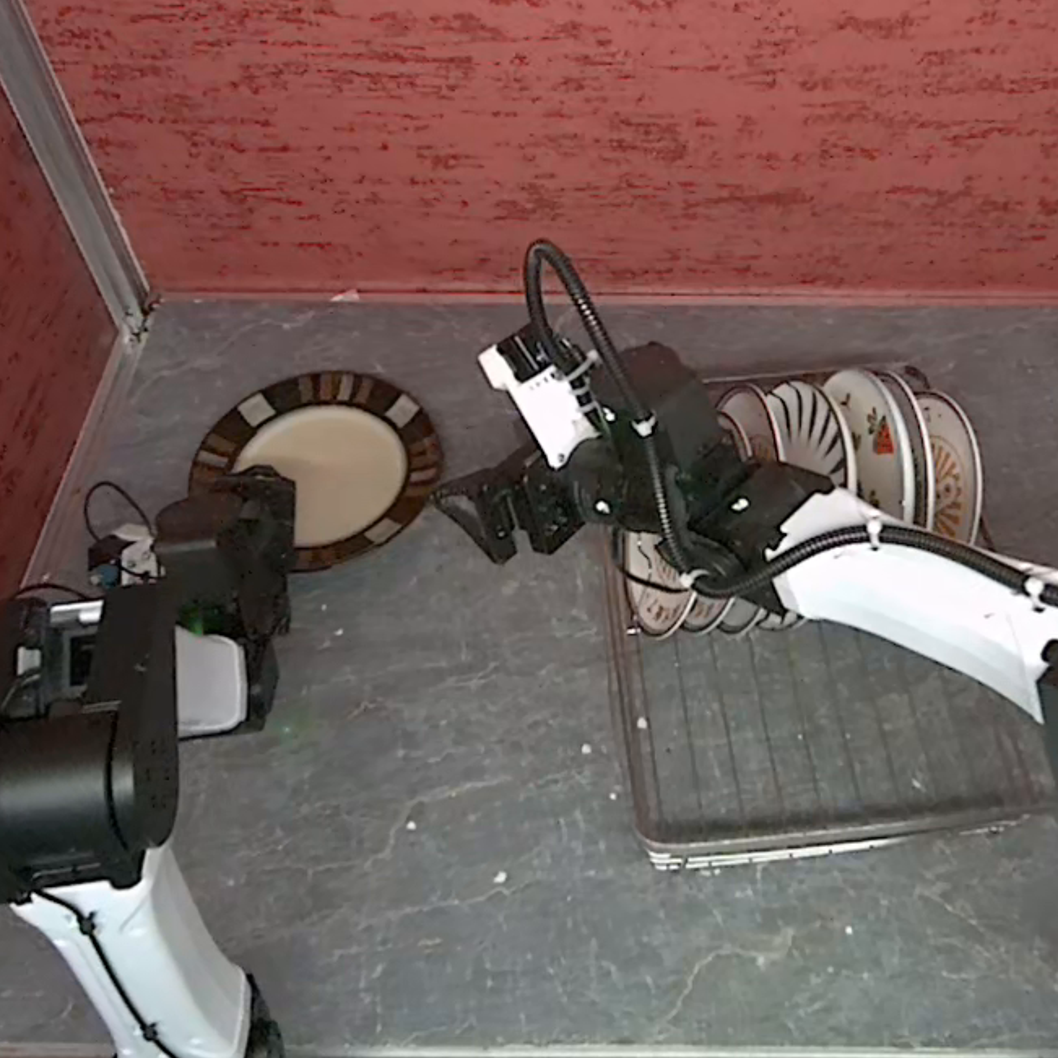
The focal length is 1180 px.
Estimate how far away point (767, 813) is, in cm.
89.2
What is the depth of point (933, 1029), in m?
0.800
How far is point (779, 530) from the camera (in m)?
0.659
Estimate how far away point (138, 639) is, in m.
0.543
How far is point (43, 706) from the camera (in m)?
0.565
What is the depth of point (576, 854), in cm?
87.7
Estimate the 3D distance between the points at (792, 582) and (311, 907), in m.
0.459
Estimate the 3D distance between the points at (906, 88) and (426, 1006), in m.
0.850
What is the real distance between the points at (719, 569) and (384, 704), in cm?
40.3
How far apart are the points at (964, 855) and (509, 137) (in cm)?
73.8
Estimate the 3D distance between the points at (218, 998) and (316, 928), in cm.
20.9
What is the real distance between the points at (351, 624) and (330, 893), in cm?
22.6
